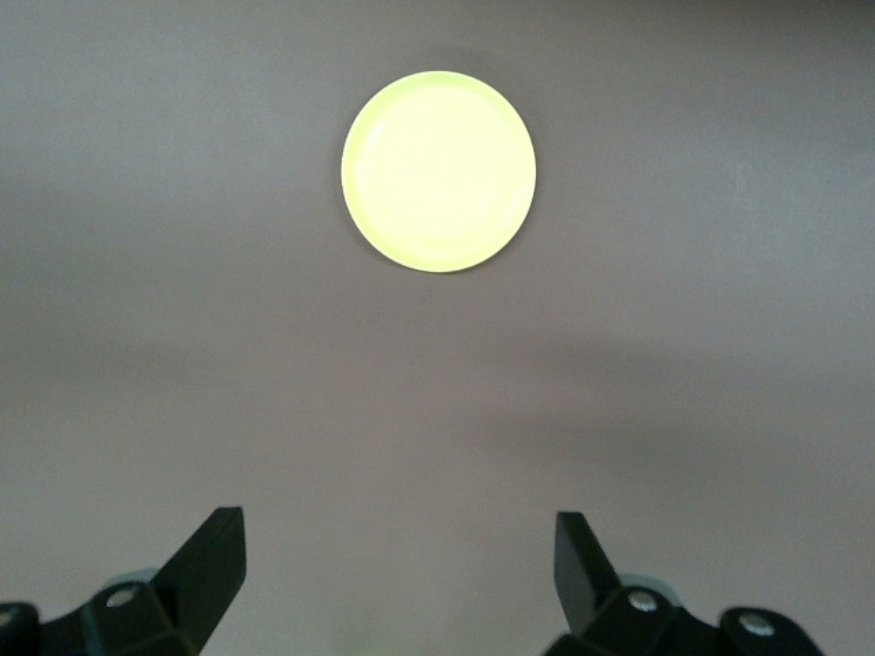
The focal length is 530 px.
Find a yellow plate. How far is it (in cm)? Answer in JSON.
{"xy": [439, 153], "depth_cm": 51.1}
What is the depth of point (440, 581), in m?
0.616
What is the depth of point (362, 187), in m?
0.514
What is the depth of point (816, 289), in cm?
54.7
